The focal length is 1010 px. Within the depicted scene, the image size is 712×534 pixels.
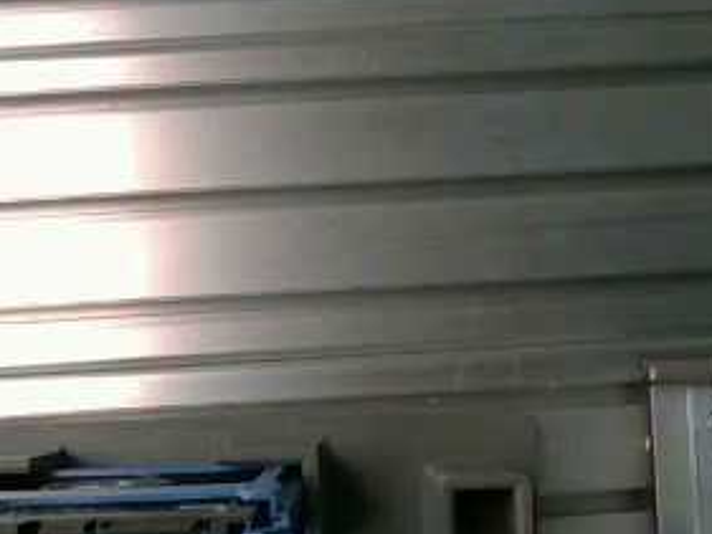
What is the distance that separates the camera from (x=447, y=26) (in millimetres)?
381

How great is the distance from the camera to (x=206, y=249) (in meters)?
0.371

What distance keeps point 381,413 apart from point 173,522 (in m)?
0.159

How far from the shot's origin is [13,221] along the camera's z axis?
37.2 centimetres

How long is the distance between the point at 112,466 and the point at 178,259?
0.079 metres

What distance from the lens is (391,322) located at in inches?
14.54

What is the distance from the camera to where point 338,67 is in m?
0.379

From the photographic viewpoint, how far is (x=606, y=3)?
383 millimetres

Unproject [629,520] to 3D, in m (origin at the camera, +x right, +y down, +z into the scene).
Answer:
(0.101, 0.093, 0.362)

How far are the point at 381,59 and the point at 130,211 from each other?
4.27 inches

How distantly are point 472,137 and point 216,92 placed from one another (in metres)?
0.096

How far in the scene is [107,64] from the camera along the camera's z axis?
0.378m

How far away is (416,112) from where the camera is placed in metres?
0.378

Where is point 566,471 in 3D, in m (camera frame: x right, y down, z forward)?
(0.077, 0.076, 0.364)

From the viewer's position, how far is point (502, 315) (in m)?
0.370

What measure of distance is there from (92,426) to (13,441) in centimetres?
2.8

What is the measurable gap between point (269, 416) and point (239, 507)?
0.453ft

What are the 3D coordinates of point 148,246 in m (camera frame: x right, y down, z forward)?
(-0.076, -0.007, 0.371)
